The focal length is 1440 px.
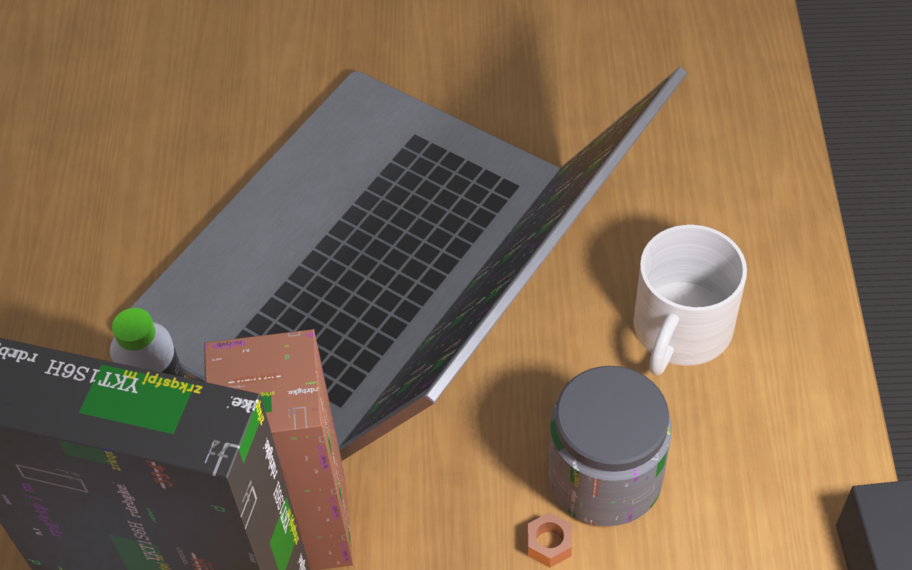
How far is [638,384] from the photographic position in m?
1.031

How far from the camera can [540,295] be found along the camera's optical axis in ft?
3.934

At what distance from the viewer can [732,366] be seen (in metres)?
1.154

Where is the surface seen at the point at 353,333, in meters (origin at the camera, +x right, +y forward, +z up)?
(-0.083, 1.168, -0.039)

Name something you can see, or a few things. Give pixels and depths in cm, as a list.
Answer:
- mug (690,281): 119.5 cm
- jar (608,445): 100.4 cm

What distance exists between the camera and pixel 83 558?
95.4 cm

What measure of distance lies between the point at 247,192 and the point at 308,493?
0.377 m

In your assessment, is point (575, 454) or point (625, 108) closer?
point (575, 454)

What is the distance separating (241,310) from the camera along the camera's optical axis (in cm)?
118.6

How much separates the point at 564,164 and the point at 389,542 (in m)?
0.373

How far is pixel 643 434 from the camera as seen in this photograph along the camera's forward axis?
1.008 m

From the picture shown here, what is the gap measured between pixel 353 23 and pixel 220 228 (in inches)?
10.79

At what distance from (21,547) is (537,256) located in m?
0.401

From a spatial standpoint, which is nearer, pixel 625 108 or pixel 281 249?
pixel 281 249

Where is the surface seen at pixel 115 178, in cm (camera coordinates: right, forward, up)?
(-30.5, 128.6, 9.5)

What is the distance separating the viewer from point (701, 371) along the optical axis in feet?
3.779

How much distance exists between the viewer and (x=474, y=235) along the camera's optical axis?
1.221 metres

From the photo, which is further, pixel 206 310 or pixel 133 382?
pixel 206 310
